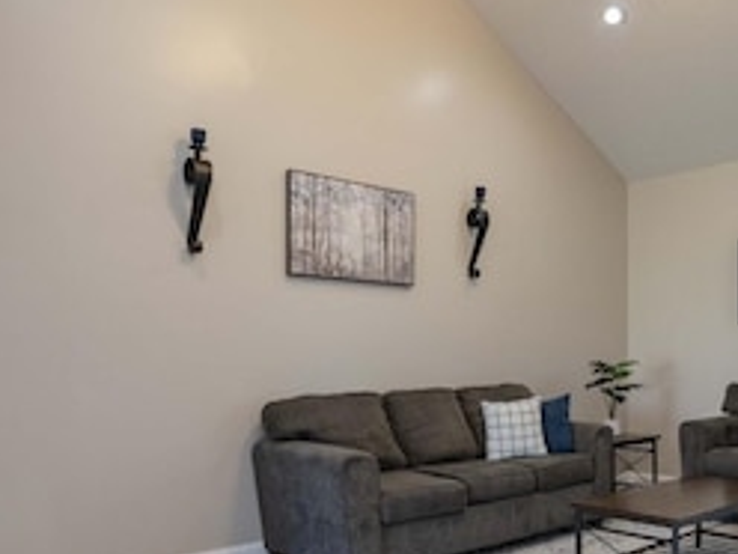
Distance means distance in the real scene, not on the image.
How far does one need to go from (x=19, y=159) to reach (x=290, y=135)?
51.7 inches

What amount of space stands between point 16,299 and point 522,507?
255 centimetres

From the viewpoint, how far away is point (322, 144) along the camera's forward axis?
4617 millimetres

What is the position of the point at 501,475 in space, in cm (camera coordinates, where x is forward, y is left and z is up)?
(403, -70, -103)

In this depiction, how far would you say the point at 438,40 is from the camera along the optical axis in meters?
5.24

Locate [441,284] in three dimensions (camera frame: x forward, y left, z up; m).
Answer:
(5.09, -0.49, -0.07)

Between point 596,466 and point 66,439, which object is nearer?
point 66,439

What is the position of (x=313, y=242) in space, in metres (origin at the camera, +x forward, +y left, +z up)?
(4.51, 0.26, 0.16)

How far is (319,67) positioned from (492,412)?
2.13 m

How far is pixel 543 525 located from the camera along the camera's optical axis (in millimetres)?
4185

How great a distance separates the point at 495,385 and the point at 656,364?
1671 mm

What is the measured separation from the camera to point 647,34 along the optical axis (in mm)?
4993

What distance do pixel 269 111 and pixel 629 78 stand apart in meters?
2.47

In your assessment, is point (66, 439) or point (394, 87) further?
point (394, 87)

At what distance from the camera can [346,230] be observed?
15.3 feet

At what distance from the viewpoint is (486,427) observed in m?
4.60

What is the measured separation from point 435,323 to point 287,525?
165 centimetres

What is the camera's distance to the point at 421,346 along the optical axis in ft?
16.2

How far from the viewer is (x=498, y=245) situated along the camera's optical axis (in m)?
5.41

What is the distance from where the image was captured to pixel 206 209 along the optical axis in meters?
4.19
